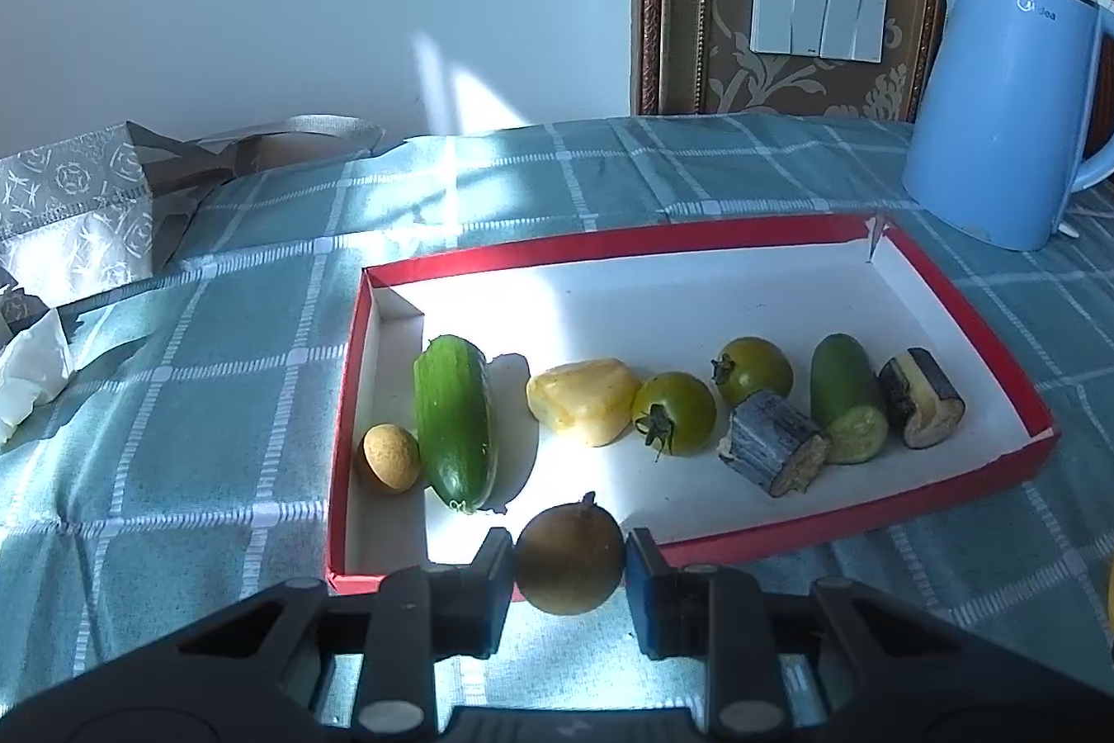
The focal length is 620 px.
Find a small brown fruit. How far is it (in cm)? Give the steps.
Pixel: (390, 456)
Opposite edges: (358, 449), (421, 467)
Size in the image = √((421 − 358)² + (467 − 449)²) = 66 px
Physical size ≈ 2.6 cm
Distance = focal length × physical size / size in the image = 620 × 2.6 / 66 = 24.4 cm
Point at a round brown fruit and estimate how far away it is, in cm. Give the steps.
Pixel: (569, 561)
Opposite edges: (548, 508), (590, 611)
Size in the image = √((590 − 548)² + (611 − 508)²) = 111 px
Physical size ≈ 2.6 cm
Distance = focal length × physical size / size in the image = 620 × 2.6 / 111 = 14.5 cm
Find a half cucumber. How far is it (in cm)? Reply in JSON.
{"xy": [846, 396], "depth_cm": 23.8}
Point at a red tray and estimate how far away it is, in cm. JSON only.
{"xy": [839, 521], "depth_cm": 21.0}
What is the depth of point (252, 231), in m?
0.405
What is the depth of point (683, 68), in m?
0.560
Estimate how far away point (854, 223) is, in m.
0.342
